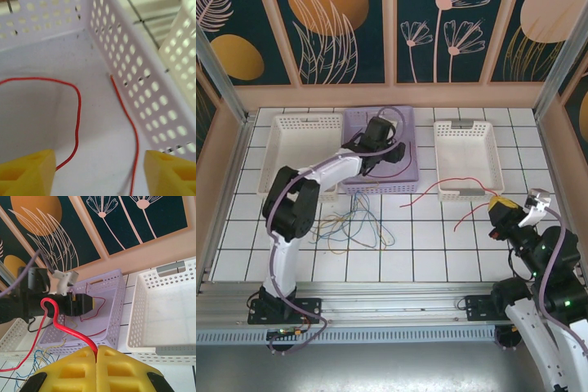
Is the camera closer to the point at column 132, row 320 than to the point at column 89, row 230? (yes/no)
yes

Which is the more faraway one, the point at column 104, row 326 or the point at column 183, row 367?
the point at column 104, row 326

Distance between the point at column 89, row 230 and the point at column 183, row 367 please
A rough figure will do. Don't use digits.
twenty-two inches

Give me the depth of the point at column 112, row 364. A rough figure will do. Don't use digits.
three inches

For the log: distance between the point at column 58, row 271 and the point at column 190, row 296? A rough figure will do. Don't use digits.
fifteen inches

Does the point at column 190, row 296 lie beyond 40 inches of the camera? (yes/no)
no

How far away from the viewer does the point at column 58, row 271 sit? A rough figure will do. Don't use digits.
eighteen inches

